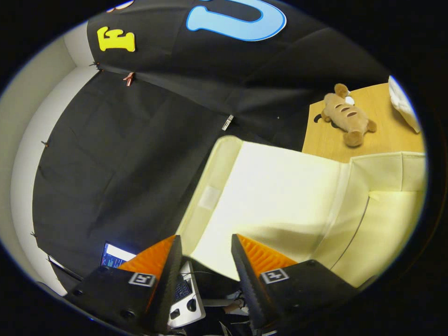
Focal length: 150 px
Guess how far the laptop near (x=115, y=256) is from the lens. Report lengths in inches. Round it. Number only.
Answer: 21
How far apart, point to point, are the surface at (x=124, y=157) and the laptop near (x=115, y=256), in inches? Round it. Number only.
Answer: 26
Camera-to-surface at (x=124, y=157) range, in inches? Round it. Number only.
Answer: 29
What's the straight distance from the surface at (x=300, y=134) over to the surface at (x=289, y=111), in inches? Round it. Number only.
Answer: 7
